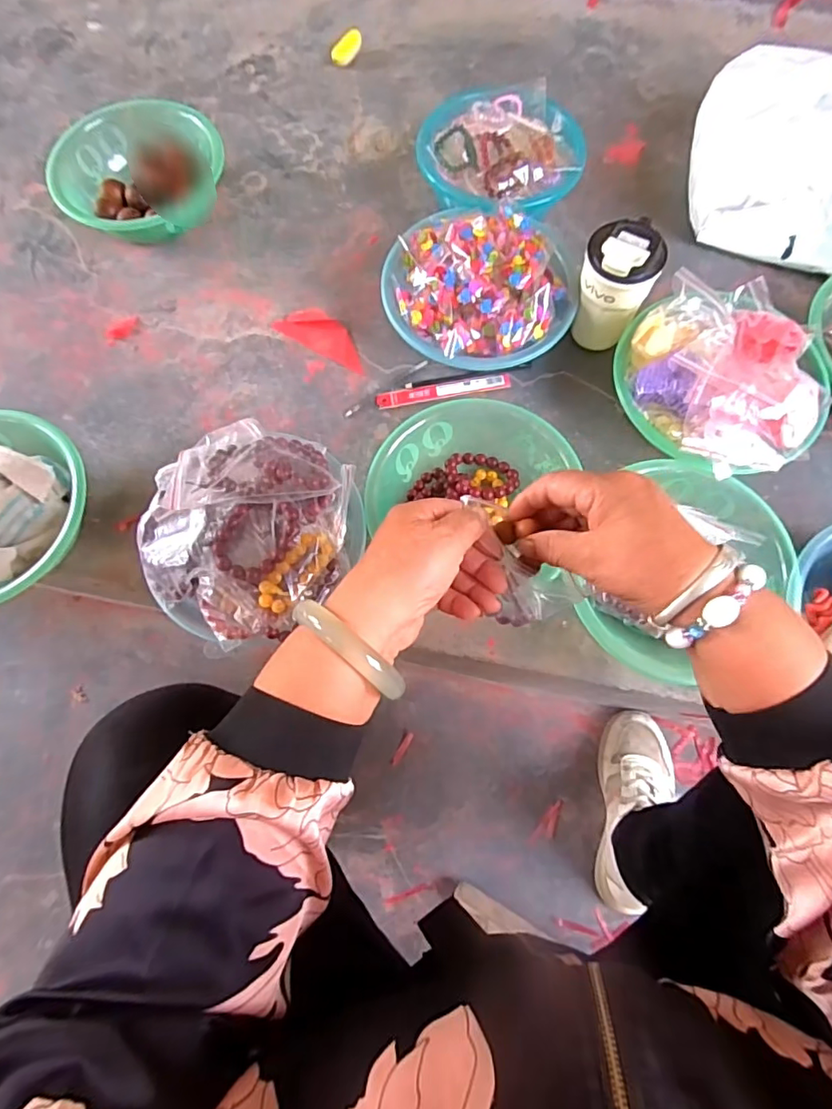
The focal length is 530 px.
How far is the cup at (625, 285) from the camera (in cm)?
65.1
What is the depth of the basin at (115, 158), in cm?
76.0
